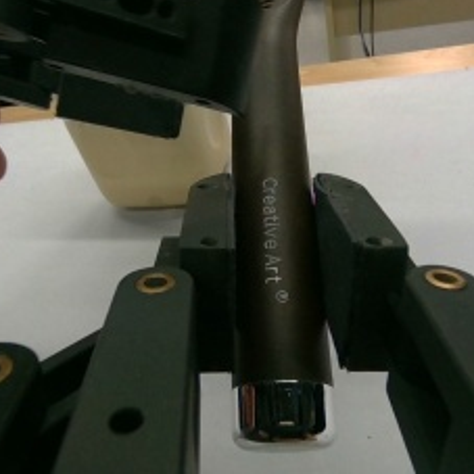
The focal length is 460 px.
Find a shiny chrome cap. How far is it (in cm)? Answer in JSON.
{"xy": [282, 408], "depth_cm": 7.4}
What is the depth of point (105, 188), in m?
0.29
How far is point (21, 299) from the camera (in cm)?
26.5
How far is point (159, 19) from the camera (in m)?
0.08
